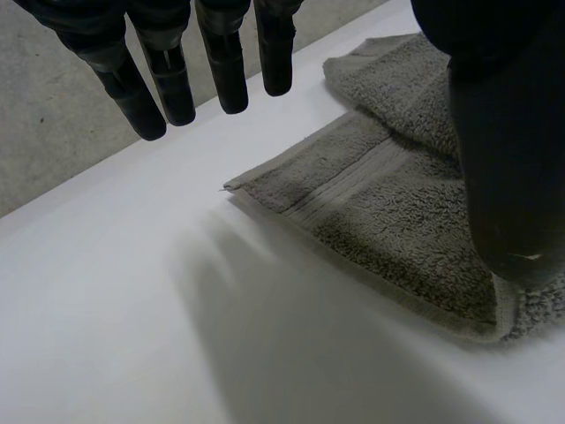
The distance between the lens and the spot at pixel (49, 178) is 58.6 cm.
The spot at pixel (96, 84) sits 57.7 cm from the camera.
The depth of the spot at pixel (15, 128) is 54.4 cm.
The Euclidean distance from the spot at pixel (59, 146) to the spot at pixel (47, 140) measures 1.9 cm.
